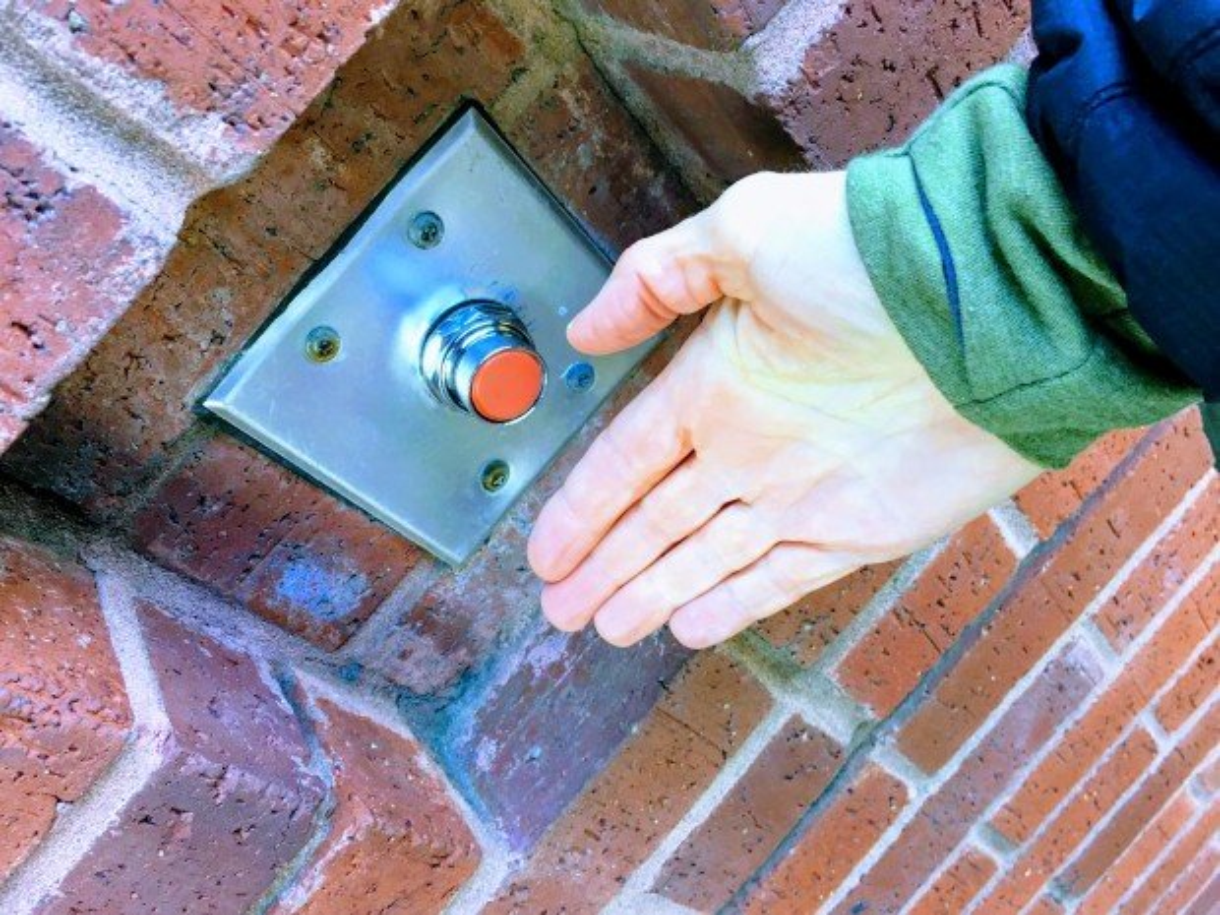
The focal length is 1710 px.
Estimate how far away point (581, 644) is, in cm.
59.2
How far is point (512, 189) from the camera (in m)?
0.523
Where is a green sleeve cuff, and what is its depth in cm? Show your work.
Pixel: (1002, 282)
Endpoints: (915, 136), (1097, 435)
Apparent size = sqrt((1097 - 915)^2 + (435 - 136)^2) = 350 px
Real size ≈ 9.8 cm
Depth = focal length * real size / apparent size = 1710 * 9.8 / 350 = 47.9 cm
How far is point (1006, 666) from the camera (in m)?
0.674
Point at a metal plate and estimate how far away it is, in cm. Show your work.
Pixel: (384, 341)
Endpoints: (341, 494), (530, 172)
Apparent size = sqrt((530 - 341)^2 + (494 - 172)^2) = 373 px
Real size ≈ 11.4 cm
Depth = focal length * real size / apparent size = 1710 * 11.4 / 373 = 52.3 cm
